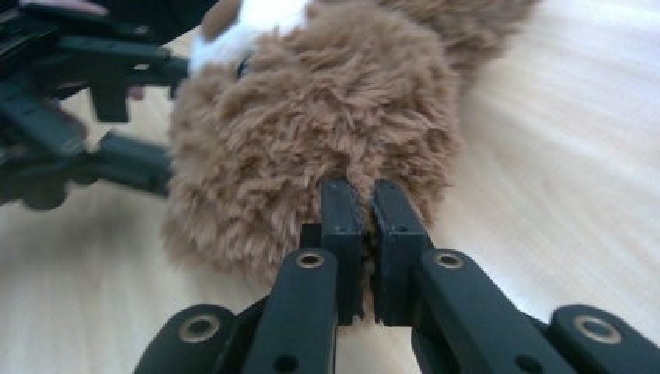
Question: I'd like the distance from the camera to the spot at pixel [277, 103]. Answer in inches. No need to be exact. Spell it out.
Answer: four inches

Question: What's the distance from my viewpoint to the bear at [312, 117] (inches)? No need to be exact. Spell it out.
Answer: four inches

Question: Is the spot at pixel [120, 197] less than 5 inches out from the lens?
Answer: nope

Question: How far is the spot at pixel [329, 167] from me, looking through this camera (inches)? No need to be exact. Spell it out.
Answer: four inches

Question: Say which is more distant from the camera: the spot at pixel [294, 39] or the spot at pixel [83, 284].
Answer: the spot at pixel [83, 284]

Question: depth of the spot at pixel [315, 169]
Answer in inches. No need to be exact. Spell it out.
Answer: four inches

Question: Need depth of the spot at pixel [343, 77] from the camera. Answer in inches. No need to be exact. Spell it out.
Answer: four inches

